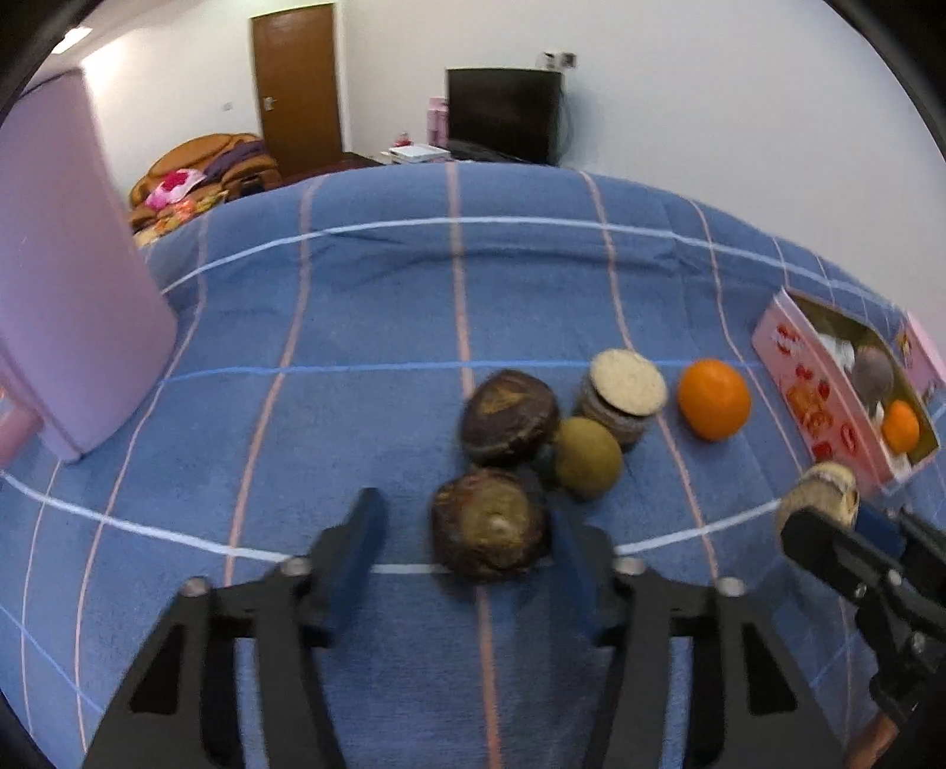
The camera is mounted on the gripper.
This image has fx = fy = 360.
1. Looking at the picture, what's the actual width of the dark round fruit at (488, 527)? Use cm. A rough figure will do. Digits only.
4
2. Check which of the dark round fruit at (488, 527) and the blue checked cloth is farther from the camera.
blue checked cloth
